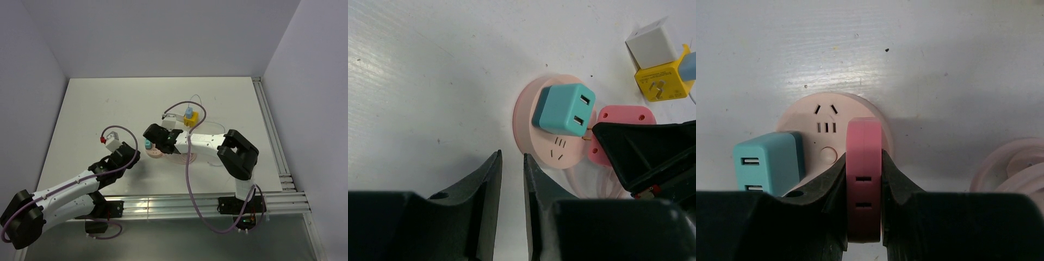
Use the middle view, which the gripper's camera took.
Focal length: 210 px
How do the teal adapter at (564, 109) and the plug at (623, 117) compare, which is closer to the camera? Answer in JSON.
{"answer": "teal adapter"}
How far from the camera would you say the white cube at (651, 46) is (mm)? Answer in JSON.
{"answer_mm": 303}
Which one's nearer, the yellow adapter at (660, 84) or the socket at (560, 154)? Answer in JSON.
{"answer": "socket"}
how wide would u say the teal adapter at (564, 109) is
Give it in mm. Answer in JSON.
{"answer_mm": 49}
